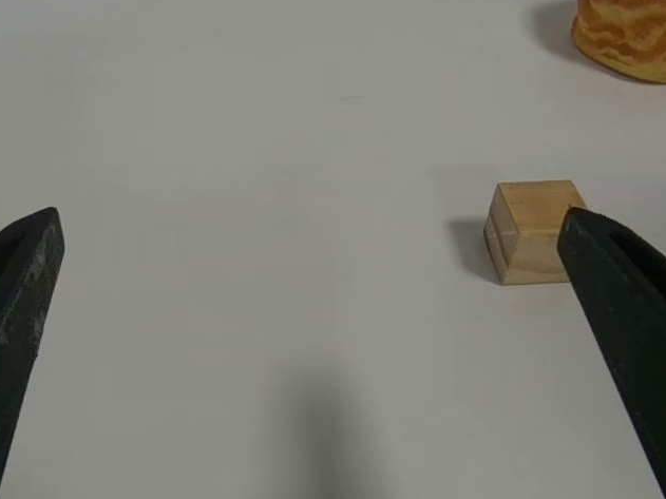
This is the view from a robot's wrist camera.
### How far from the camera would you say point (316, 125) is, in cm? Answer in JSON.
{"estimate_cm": 30.1}

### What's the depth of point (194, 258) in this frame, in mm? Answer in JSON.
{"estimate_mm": 245}

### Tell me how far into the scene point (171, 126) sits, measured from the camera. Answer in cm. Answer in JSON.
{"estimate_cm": 29.9}

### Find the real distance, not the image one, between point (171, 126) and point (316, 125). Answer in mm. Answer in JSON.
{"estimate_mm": 65}

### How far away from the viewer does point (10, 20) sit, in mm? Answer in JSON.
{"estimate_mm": 363}

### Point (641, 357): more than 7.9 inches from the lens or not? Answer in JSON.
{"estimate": false}

